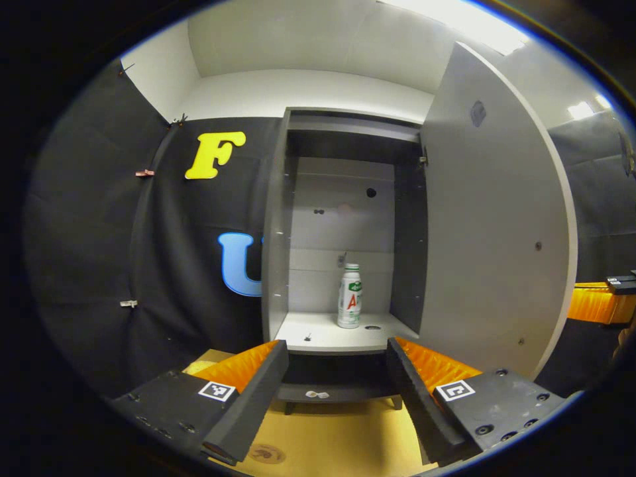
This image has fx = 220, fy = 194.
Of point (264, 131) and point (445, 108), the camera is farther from point (264, 131).
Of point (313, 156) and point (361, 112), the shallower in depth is point (361, 112).
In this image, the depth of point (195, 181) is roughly 892 mm.
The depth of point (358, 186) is 730 mm.
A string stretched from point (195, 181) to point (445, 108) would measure 1056 mm.
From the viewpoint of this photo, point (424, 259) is 469 mm away.
